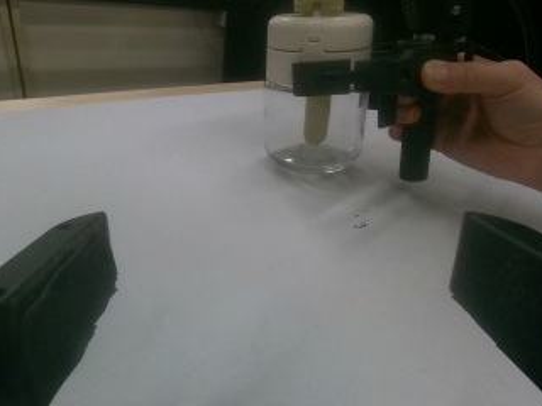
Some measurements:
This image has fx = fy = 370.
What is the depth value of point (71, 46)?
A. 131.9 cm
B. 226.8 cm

A. 131.9 cm

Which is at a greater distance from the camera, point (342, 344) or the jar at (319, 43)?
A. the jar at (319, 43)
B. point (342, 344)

A. the jar at (319, 43)

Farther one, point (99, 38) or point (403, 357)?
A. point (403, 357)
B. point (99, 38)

B. point (99, 38)

